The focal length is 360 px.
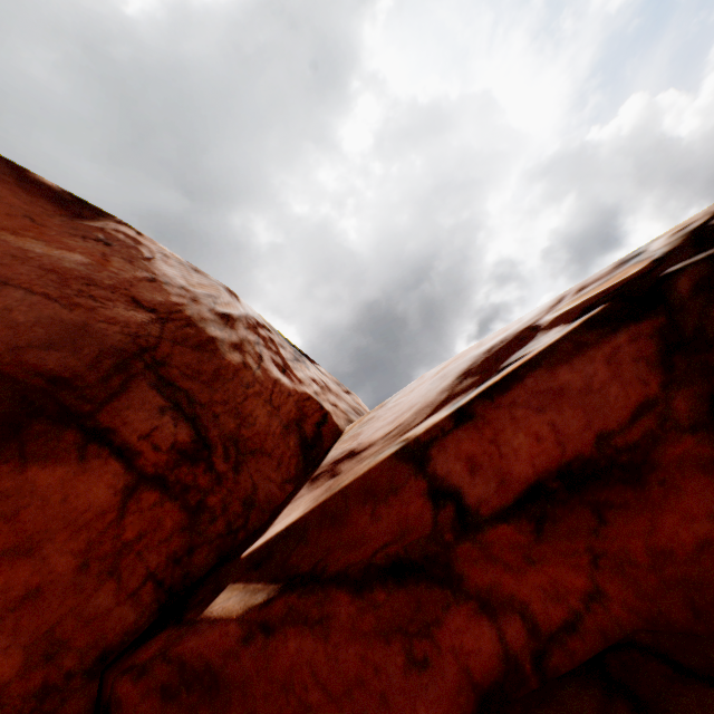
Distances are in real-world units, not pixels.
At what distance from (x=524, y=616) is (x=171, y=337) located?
5630mm

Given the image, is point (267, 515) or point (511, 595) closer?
point (511, 595)

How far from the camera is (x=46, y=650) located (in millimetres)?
3703

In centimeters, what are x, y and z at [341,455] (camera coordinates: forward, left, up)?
(625, 26, -173)

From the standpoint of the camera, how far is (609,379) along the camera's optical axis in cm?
344

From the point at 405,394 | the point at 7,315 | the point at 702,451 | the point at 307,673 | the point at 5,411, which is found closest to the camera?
the point at 702,451

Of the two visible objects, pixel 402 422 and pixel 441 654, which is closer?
pixel 441 654

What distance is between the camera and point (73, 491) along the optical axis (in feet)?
13.5

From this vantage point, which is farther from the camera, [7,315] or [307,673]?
[7,315]

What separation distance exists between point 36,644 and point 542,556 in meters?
5.04

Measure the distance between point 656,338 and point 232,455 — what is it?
564cm

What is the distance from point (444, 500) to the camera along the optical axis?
360cm

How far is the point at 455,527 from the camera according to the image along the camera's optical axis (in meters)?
3.33

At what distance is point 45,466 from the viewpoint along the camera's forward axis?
13.1 feet

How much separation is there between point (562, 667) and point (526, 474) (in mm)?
1371

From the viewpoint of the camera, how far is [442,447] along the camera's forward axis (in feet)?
12.9

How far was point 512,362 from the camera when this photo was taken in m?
4.42

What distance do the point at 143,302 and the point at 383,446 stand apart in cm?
453

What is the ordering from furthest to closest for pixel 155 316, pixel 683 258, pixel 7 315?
1. pixel 155 316
2. pixel 7 315
3. pixel 683 258

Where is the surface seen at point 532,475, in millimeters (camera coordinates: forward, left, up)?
(3307, -1627, -1100)

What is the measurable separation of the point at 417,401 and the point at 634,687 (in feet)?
14.1

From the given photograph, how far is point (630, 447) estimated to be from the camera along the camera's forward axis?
3.05m

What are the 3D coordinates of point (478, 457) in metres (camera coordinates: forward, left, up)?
(3.66, -1.24, -1.04)
